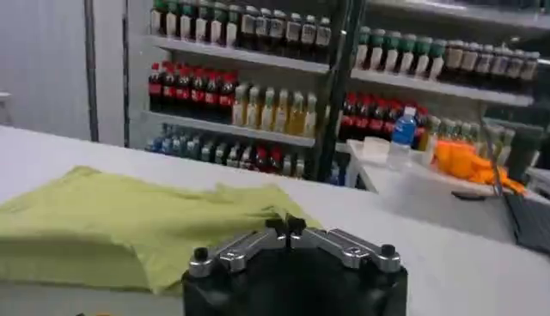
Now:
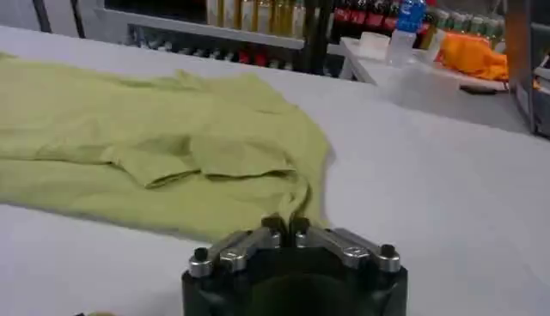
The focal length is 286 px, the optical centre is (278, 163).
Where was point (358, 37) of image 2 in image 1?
[362, 139]
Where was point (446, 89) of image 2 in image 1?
[438, 195]
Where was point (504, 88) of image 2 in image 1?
[494, 192]
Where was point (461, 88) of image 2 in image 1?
[452, 193]
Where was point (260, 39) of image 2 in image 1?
[276, 138]
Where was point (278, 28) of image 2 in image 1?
[292, 129]
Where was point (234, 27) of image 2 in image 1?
[254, 127]
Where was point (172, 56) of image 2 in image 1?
[209, 166]
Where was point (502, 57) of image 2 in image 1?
[488, 163]
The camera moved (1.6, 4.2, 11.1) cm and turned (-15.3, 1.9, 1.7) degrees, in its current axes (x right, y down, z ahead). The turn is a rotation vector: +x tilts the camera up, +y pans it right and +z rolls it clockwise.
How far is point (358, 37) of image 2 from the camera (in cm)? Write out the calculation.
Same point in image 1: (362, 139)
Lens distortion: small
With the camera's turn undone = (362, 139) rotated by (15.3, -1.9, -1.7) degrees = (355, 56)
Shift in y = 56 - 37 = 19 px
Pixels from centre = 56 - 163 = -107 px
Depth = (focal length * move down - pixels from centre * move ahead) / shift = (286 * 4.2 - (-107) * 11.1) / 19 = (1201.2 - (-1187.7)) / 19 = 2388.9 / 19 = 125.7 cm
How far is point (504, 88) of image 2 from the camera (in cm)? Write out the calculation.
Same point in image 1: (494, 192)
Lens distortion: small
With the camera's turn undone = (494, 192) rotated by (15.3, -1.9, -1.7) degrees = (481, 109)
Shift in x = 481 - 504 = -23 px
Pixels from centre = 481 - 278 = 203 px
Depth = (focal length * move right - pixels from centre * move ahead) / shift = (286 * 1.6 - 203 * 11.1) / (-23) = (457.6 - 2253.3) / (-23) = -1795.7 / (-23) = 78.1 cm
